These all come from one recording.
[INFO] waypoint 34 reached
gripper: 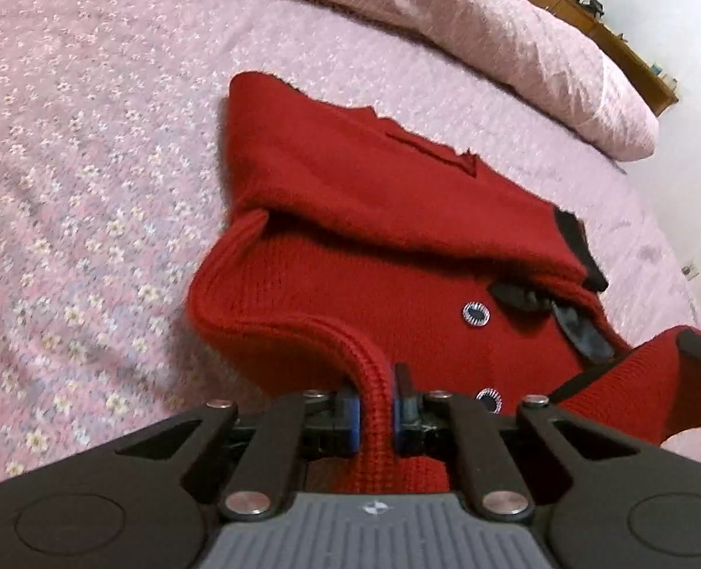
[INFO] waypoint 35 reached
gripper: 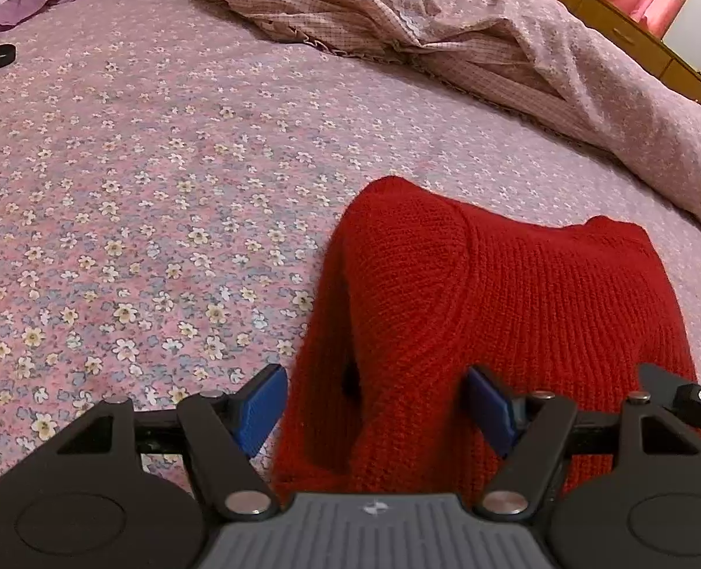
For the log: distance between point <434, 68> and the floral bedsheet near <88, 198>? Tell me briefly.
Just about 46.5 cm.
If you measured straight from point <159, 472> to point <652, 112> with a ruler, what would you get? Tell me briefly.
69.7 cm
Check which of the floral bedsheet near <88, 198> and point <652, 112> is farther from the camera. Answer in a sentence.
Point <652, 112> is more distant.
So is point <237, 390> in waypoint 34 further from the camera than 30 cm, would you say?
No
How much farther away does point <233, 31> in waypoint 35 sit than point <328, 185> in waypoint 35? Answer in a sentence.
Point <233, 31> in waypoint 35 is 14.0 cm farther back.
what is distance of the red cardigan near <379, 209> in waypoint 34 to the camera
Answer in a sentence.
I'd say 31.1 cm.
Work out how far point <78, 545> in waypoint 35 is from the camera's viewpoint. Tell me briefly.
Depth: 4.5 cm.
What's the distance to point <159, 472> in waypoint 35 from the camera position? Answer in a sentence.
Its depth is about 14.5 cm.
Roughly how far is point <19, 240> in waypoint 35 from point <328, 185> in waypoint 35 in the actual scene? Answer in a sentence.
It's about 21.3 cm.
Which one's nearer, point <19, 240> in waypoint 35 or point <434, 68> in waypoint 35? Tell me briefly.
Point <19, 240> in waypoint 35.
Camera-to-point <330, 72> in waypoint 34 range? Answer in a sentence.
Point <330, 72> in waypoint 34 sits about 47.5 cm away.
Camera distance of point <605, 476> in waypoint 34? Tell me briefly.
Approximately 6.0 cm.
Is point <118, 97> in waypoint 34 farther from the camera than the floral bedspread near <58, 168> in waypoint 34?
Yes
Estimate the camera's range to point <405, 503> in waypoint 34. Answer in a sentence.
It's roughly 6.1 cm from the lens.
